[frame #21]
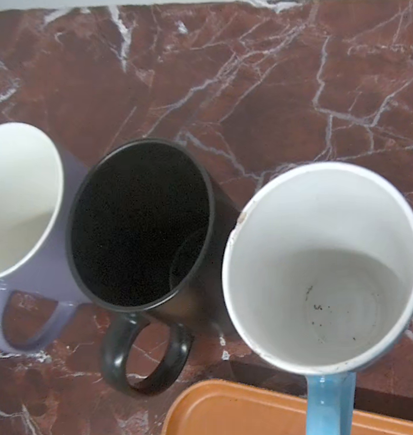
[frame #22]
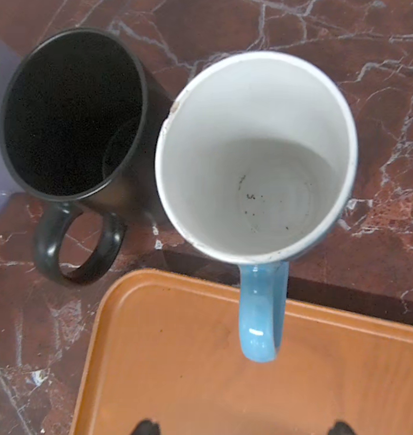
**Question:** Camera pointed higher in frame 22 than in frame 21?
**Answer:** no

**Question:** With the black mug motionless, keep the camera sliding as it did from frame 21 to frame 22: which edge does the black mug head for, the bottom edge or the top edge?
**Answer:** the top edge

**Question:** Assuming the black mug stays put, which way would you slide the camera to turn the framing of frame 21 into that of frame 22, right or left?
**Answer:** right

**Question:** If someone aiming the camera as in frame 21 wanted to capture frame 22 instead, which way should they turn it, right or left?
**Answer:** right

